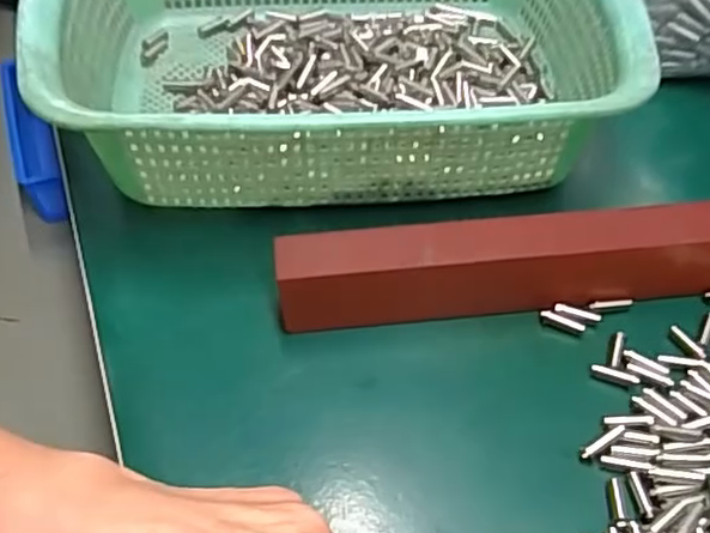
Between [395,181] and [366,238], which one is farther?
[395,181]

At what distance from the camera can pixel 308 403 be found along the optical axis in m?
0.318

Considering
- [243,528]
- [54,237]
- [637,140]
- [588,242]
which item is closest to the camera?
[243,528]

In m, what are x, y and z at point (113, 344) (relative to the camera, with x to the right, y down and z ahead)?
(-0.112, 0.039, 0.344)

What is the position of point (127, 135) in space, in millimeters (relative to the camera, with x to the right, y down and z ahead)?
(-100, -54, 346)

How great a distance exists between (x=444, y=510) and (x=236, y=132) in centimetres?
18.5

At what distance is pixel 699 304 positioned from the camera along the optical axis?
349 millimetres

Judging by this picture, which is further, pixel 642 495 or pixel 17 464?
pixel 642 495

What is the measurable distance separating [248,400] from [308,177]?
0.380 feet

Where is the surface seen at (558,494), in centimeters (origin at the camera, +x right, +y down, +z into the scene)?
(8.2, 9.2, 28.0)

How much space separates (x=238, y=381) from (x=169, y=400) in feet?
0.103

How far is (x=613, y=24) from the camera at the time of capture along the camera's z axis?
39.4 cm

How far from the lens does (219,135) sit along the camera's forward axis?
346 millimetres

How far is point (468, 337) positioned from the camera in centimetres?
34.2

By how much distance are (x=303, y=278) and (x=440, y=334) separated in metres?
0.071

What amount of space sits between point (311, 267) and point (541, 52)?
0.784ft

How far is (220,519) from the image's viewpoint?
220mm

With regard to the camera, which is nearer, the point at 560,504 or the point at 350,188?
the point at 560,504

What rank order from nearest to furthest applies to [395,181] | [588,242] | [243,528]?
[243,528]
[588,242]
[395,181]

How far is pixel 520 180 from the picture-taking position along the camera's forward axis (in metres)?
0.393

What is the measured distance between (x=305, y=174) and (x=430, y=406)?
0.131 metres

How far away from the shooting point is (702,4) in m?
0.443

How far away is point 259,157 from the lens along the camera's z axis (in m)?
0.359
